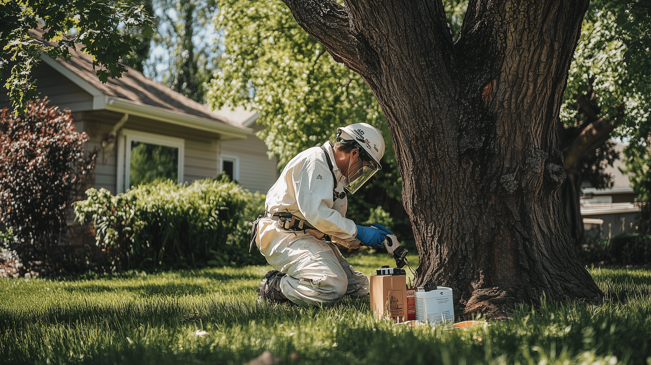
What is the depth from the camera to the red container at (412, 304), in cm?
338.8
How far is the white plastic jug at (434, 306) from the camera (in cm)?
318.9
